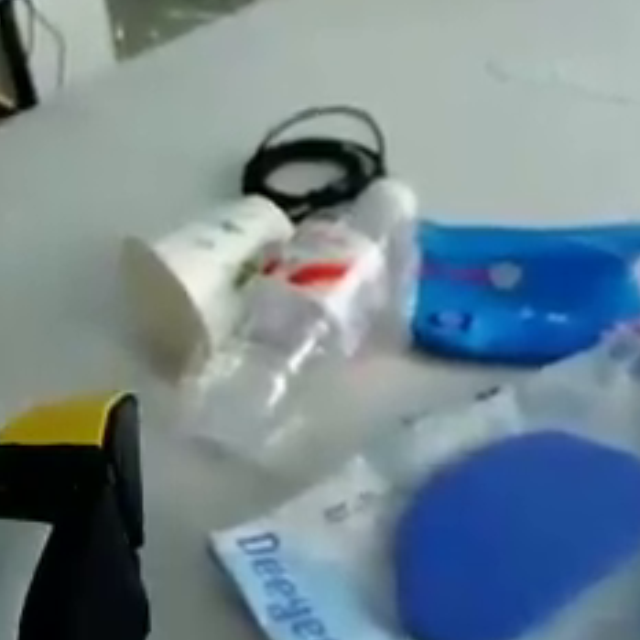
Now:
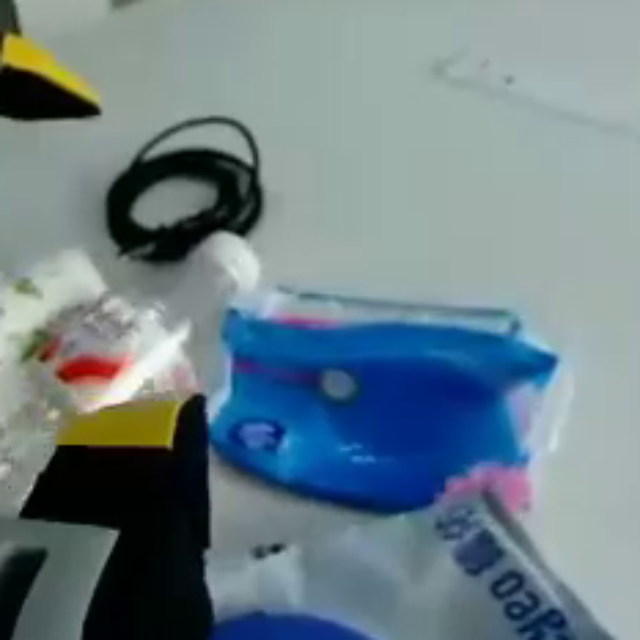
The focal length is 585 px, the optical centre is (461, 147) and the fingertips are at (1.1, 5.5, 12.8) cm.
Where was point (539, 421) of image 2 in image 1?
out of view
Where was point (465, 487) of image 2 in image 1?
[621, 330]
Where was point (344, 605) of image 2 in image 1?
[556, 418]
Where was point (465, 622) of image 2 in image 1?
out of view
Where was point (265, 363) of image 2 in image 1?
[449, 264]
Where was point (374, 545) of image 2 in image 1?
[567, 374]
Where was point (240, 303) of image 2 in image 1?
[423, 220]
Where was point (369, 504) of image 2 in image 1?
[542, 357]
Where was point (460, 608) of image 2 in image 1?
out of view
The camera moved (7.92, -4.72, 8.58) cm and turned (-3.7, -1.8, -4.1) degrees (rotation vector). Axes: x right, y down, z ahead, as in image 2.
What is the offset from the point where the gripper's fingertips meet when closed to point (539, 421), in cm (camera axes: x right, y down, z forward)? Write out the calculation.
Same point in image 1: out of view, so can't triangulate
Estimated depth ~ 22.7 cm
Right of the camera ~ 3.3 cm
Down from the camera ~ 11.6 cm
Offset = (right, down, depth) - fingertips = (3.3, 11.6, 22.7) - (1.1, 5.5, 12.8) = (2.2, 6.1, 9.9) cm
Between the fingers? no
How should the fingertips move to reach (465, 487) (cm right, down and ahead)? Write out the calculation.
Same point in image 1: (621, 330)
Lens distortion: too large to triangulate
Estimated depth ~ 19.0 cm
Right of the camera ~ 0.1 cm
Down from the camera ~ 12.6 cm
Offset = (right, down, depth) - fingertips = (0.1, 12.6, 19.0) - (1.1, 5.5, 12.8) = (-1.0, 7.1, 6.2) cm
Between the fingers? no
